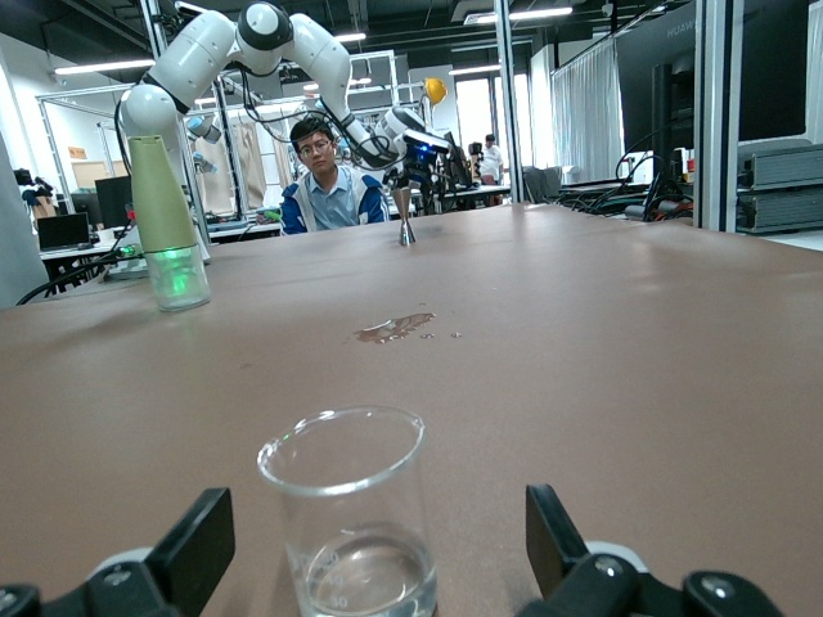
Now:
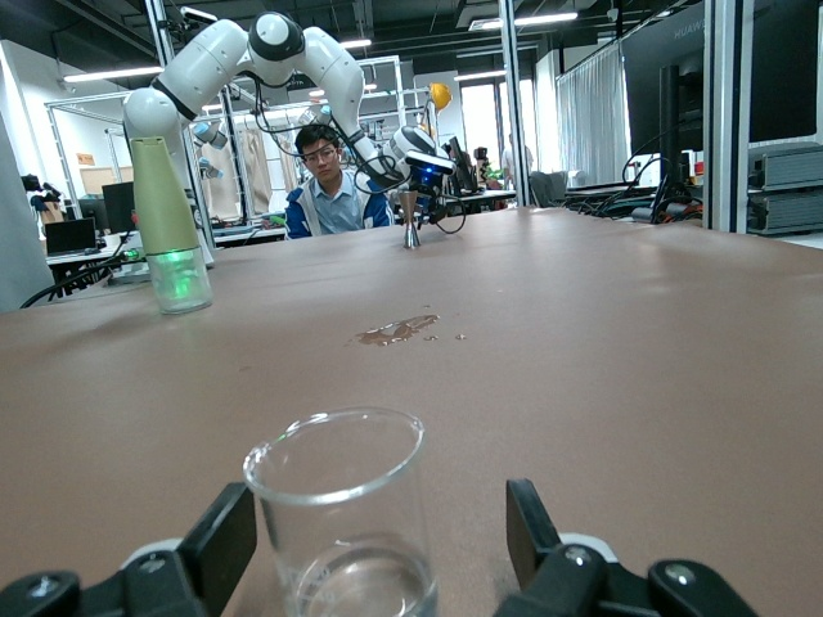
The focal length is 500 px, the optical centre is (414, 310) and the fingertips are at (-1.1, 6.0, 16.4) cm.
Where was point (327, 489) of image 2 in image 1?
[334, 481]
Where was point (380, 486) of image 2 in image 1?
[383, 479]
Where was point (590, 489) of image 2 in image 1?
[580, 481]
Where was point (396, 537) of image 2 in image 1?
[397, 527]
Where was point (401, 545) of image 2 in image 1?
[402, 534]
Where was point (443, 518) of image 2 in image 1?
[440, 509]
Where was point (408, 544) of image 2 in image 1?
[408, 533]
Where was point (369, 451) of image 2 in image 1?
[372, 447]
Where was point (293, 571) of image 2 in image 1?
[304, 556]
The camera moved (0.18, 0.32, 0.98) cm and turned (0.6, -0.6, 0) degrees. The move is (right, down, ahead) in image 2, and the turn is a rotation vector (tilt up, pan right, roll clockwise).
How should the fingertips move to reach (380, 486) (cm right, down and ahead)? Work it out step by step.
Match in image 1: (383, 479)
Lens distortion: small
With the camera's turn undone = (383, 479) rotated by (-0.6, 0.6, 0) degrees = (388, 485)
Parallax in x = 388 - 380 = 8 px, too small to triangulate
Depth ≈ 14.4 cm
Right of the camera = (x - centre x) * depth / focal length = (380 - 414) * 14.4 / 500 = -1.0 cm
Down from the camera = (y - centre y) * depth / focal length = (486 - 310) * 14.4 / 500 = 5.1 cm
From the fingertips = (right, down, depth) - fingertips = (-1.0, 5.1, 14.4) - (-1.1, 6.0, 16.4) = (0.1, -0.9, -2.0) cm
Would the fingertips close on that exact spot? maybe
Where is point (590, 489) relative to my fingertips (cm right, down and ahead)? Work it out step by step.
Match in image 1: (580, 481)
Lens distortion: small
With the camera's turn undone = (580, 481) rotated by (-0.6, 0.6, 0) degrees = (586, 487)
Parallax in x = 586 - 590 = -4 px, too small to triangulate
Depth ≈ 19.9 cm
Right of the camera = (x - centre x) * depth / focal length = (590 - 414) * 19.9 / 500 = 7.0 cm
Down from the camera = (y - centre y) * depth / focal length = (489 - 310) * 19.9 / 500 = 7.1 cm
From the fingertips = (right, down, depth) - fingertips = (7.0, 7.1, 19.9) - (-1.1, 6.0, 16.4) = (8.1, 1.1, 3.5) cm
Would the fingertips close on that exact spot? no
